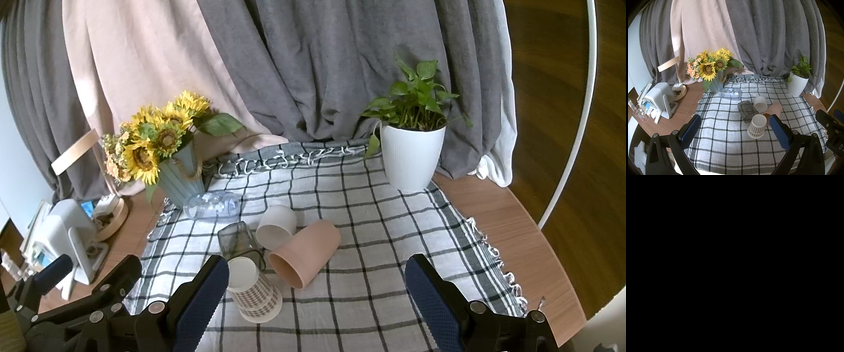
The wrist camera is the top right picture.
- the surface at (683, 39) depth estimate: 43.9 cm
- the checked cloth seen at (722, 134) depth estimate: 31.4 cm
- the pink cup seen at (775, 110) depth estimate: 31.8 cm
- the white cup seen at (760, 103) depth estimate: 36.5 cm
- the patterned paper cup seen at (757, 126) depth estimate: 24.9 cm
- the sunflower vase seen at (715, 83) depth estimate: 48.7 cm
